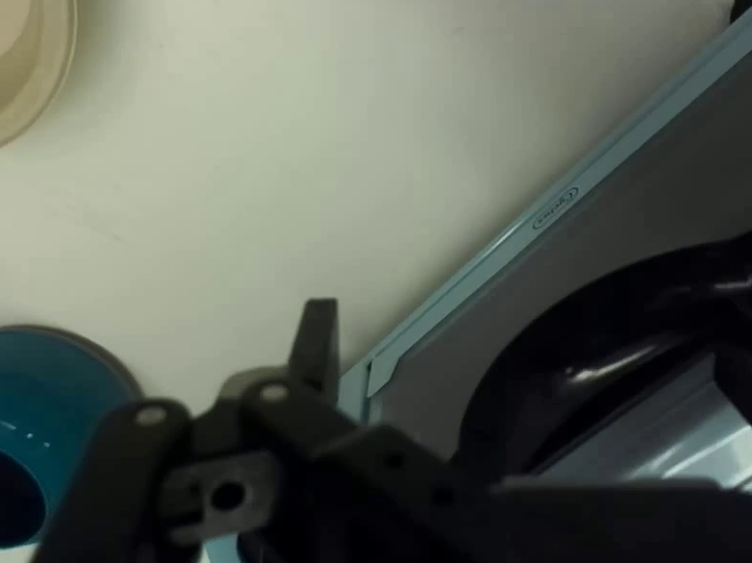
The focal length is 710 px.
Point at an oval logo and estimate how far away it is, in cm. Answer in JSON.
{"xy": [564, 199], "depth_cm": 30.9}
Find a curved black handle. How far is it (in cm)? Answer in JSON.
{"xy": [611, 341], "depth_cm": 17.5}
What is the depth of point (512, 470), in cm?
19.3
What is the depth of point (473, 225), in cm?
36.8
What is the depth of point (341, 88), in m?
0.340
